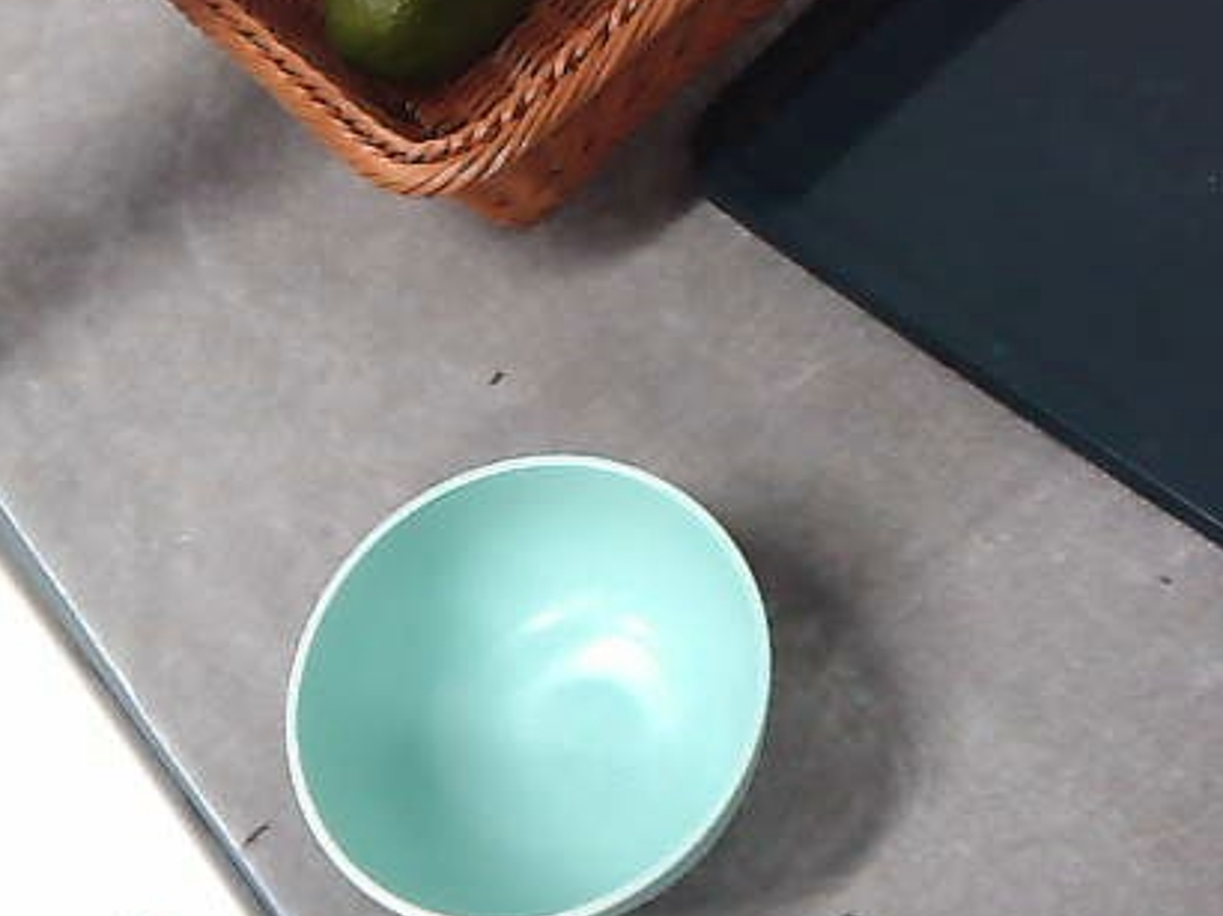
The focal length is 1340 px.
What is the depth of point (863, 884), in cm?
32.9
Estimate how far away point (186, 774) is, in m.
0.41
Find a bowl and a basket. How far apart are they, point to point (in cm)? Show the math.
Bowl: at (532, 678), depth ≈ 37.4 cm
Basket: at (511, 138), depth ≈ 37.3 cm
Difference in the image plane ≈ 15.0 cm
Depth difference = 37.4 - 37.3 = 0.1 cm
Straight-line distance = √(difference in the image plane² + depth difference²) = √(15.0² + 0.1²) = 15.0 cm
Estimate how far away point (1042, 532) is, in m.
0.35
